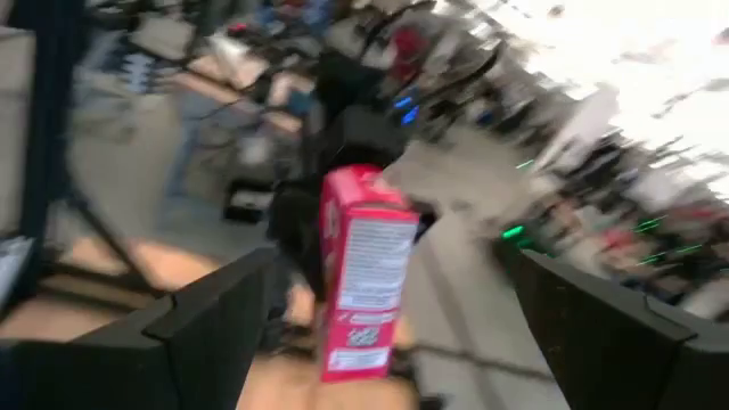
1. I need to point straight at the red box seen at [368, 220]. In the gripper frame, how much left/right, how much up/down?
8 millimeters left / 23 millimeters down.
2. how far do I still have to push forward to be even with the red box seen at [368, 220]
87 millimeters.
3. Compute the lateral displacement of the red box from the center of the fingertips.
8 millimeters left.
